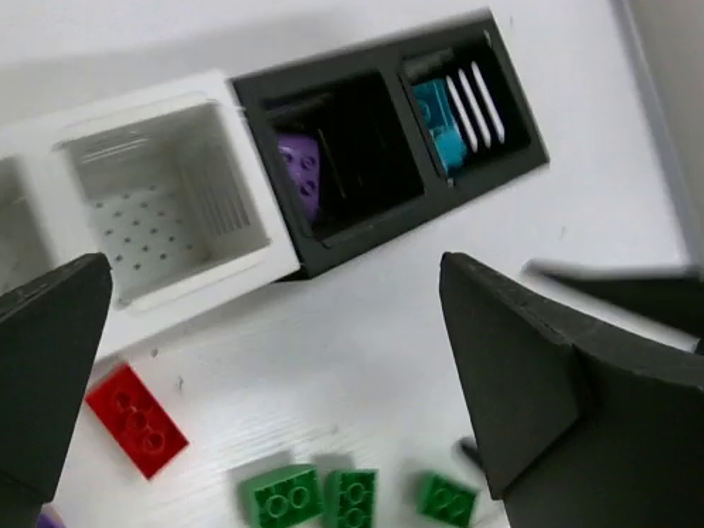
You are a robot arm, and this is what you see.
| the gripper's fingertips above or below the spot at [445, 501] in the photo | above |
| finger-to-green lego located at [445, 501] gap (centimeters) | 35 |
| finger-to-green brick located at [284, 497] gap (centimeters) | 27 |
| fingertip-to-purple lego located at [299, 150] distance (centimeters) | 19 |
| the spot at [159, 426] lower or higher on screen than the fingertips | lower |
